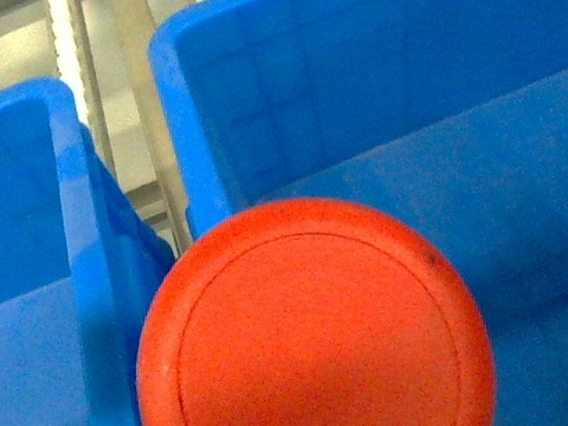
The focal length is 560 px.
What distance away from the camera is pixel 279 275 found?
6.0cm

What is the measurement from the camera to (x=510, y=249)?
36.0 centimetres

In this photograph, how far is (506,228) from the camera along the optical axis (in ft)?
1.208

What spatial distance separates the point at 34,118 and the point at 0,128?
1.8cm

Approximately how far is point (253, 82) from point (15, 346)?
24.8 centimetres

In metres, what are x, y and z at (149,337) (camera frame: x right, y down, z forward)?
(-0.015, 0.014, 0.061)

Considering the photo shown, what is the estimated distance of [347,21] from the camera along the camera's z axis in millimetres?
314

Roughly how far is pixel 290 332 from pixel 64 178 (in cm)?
20.9

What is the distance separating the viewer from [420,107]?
398 millimetres

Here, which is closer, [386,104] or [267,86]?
[267,86]

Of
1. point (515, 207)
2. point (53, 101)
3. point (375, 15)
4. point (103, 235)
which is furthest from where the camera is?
point (515, 207)

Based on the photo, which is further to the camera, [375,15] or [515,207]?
[515,207]

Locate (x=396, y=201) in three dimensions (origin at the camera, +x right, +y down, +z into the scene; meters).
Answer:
(0.076, -0.007, 0.389)

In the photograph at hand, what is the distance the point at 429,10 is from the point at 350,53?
51 millimetres

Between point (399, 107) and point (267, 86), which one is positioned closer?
point (267, 86)

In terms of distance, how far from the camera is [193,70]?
0.979ft

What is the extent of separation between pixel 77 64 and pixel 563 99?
19.66 inches

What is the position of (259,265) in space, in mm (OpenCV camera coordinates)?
(-3, 6, 61)

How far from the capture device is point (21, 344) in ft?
1.242

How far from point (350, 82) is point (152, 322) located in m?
0.310

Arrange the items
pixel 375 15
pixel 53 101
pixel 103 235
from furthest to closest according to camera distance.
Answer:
pixel 375 15 > pixel 53 101 > pixel 103 235

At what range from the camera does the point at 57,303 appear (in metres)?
0.390

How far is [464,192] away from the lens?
38.6 centimetres
